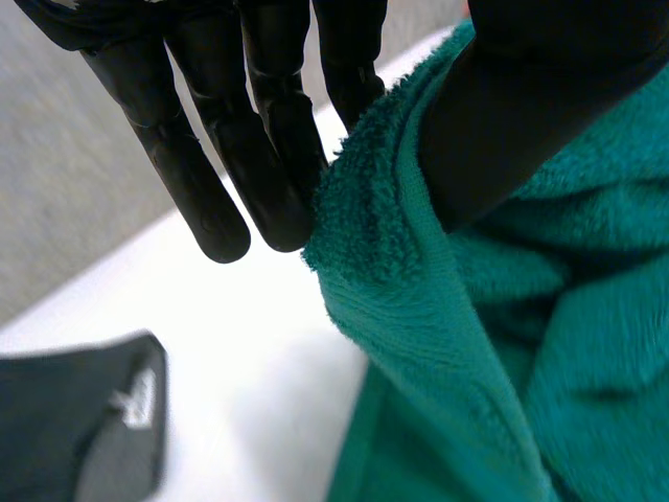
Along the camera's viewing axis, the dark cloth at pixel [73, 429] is 10.3 inches out.
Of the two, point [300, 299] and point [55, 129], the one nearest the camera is point [300, 299].
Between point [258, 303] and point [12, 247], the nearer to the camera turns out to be point [258, 303].
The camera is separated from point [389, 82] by 30.3 inches.
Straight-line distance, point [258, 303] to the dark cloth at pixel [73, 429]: 6.4 inches.
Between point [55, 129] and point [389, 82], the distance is 21.7 inches.
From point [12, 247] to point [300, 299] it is 18.8 inches.
